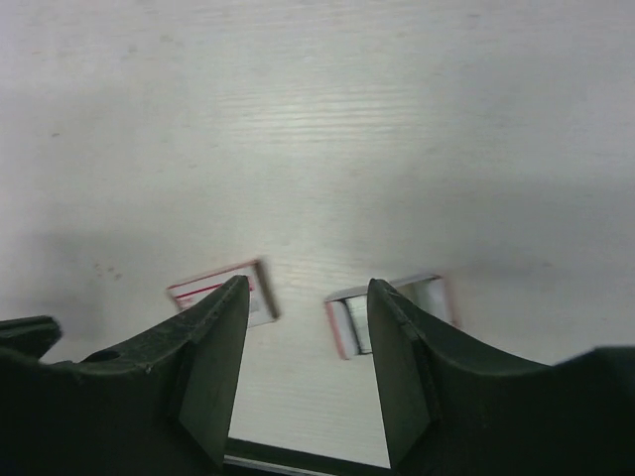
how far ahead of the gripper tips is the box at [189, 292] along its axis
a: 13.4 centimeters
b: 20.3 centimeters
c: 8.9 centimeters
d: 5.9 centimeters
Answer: d: 5.9 centimeters
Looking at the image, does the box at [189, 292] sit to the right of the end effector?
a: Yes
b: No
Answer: b: No
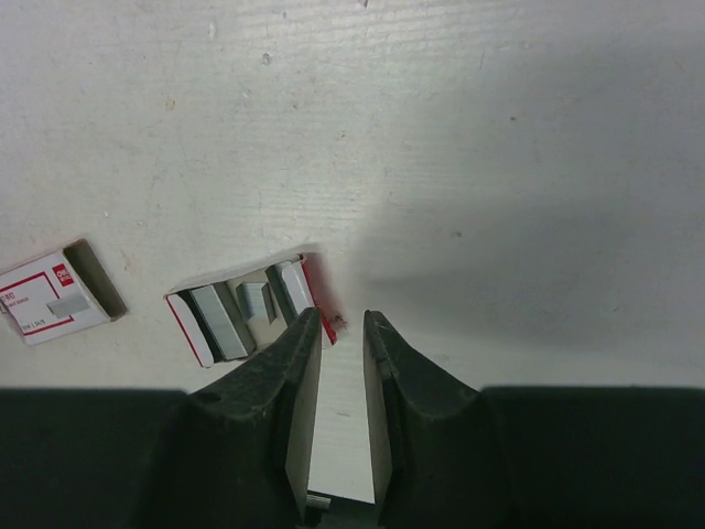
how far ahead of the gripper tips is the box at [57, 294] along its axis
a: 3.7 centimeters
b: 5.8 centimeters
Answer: a: 3.7 centimeters
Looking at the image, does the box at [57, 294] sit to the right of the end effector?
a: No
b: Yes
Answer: a: No
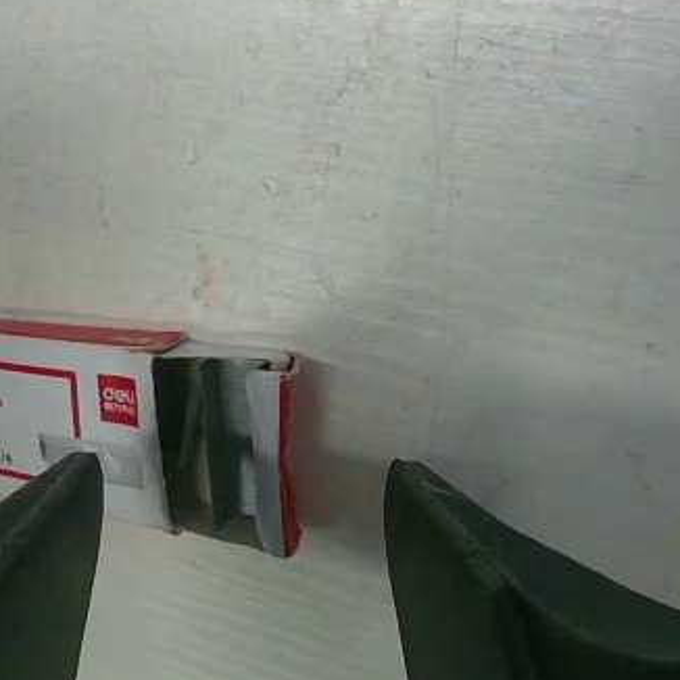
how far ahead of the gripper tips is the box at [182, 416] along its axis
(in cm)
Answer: 1.4 centimeters
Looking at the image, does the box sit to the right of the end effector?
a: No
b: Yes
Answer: a: No
